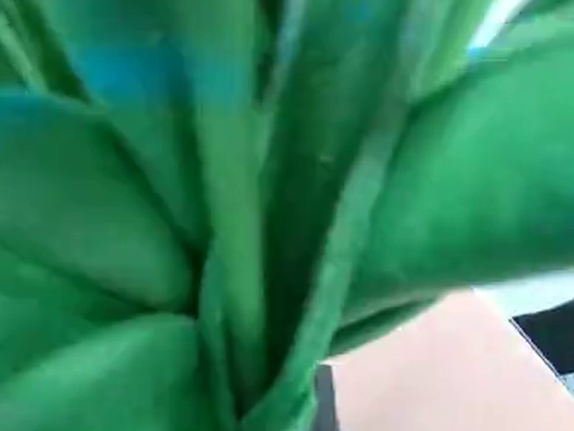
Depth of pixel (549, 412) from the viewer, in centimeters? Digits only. 67.5
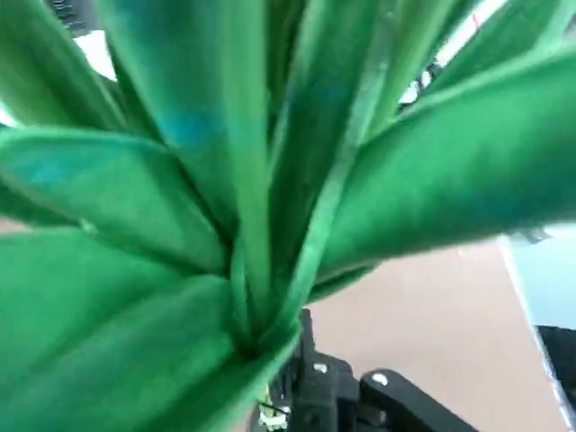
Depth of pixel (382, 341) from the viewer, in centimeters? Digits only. 60.7
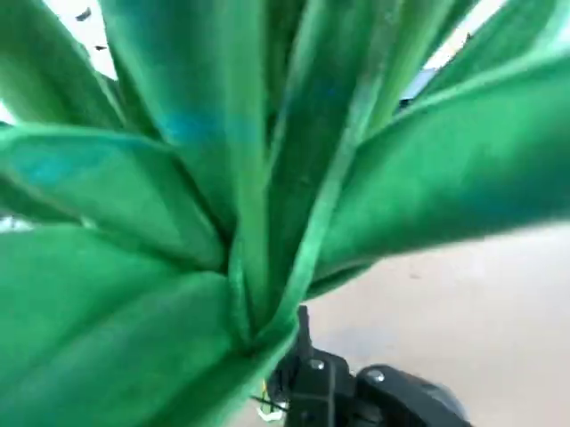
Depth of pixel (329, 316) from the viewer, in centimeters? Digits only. 60.9
